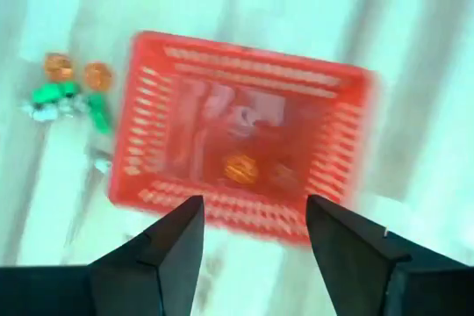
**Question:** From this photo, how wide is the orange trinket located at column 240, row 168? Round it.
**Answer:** The orange trinket located at column 240, row 168 is approximately 3cm in width.

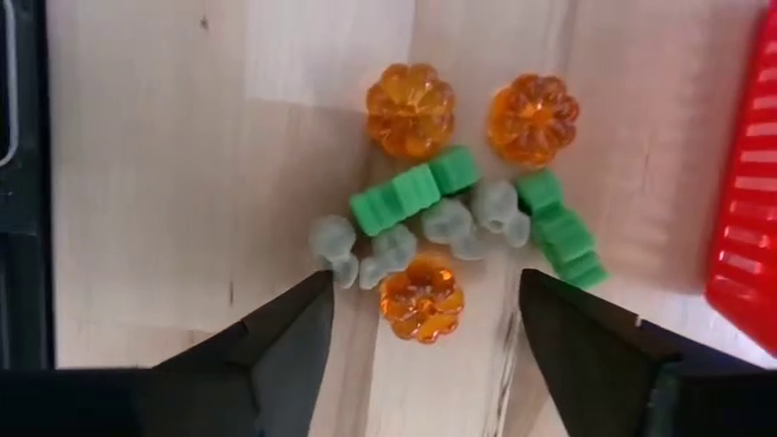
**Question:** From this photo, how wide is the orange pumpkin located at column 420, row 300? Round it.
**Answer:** The orange pumpkin located at column 420, row 300 is approximately 2cm in width.

